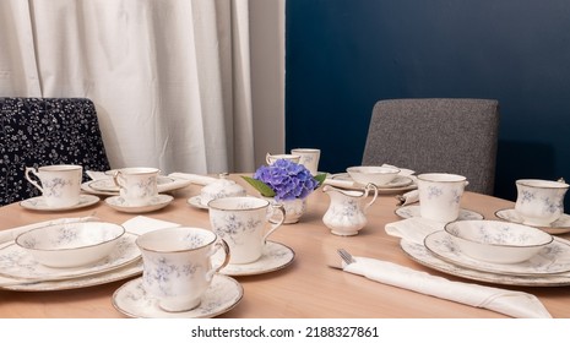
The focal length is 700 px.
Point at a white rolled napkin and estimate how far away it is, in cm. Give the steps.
Position in the image: (451, 288)
Edges: (343, 266), (549, 315)
Size in pixels = √((549 − 343)² + (315 − 266)²) = 212 px
Actual size ≈ 23.3 cm
Distance from the camera = focal length × actual size ÷ size in pixels = 700 × 23.3 ÷ 212 = 76.9 cm
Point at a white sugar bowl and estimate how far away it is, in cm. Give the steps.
Position in the image: (221, 190)
Edges: (200, 195), (242, 186)
Size in pixels = √((242 − 200)² + (195 − 186)²) = 43 px
Actual size ≈ 6.8 cm
Distance from the camera = focal length × actual size ÷ size in pixels = 700 × 6.8 ÷ 43 = 110.7 cm
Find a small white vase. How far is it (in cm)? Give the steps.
Position in the image: (291, 208)
Edges: (266, 199), (304, 212)
Size in pixels = √((304 − 266)² + (212 − 199)²) = 40 px
Actual size ≈ 6.0 cm
Distance from the camera = focal length × actual size ÷ size in pixels = 700 × 6.0 ÷ 40 = 105.0 cm
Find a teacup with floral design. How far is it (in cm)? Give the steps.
Position in the image: (179, 265)
Edges: (158, 305), (201, 228)
Size in pixels = √((201 − 158)² + (305 − 228)²) = 88 px
Actual size ≈ 9.3 cm
Distance from the camera = focal length × actual size ÷ size in pixels = 700 × 9.3 ÷ 88 = 74.0 cm
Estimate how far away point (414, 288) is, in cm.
79.1
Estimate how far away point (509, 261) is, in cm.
83.0
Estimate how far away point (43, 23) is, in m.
1.645
